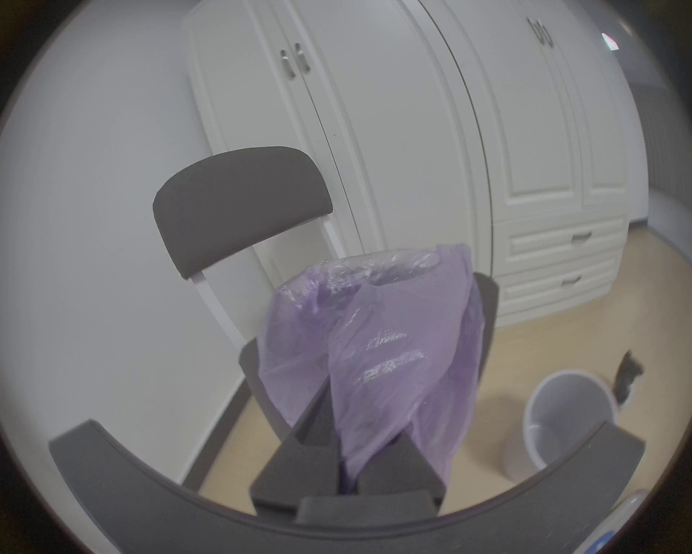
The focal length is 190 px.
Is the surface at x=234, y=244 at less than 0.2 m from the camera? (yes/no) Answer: No
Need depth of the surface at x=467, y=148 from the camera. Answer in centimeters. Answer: ~37.0 cm
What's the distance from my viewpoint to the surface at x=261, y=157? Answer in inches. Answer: ~13.6 in
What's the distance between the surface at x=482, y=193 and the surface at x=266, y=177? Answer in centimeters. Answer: ~55.2 cm
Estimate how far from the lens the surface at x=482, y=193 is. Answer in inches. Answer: ~16.4 in
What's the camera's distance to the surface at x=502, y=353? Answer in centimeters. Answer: ~52.9 cm
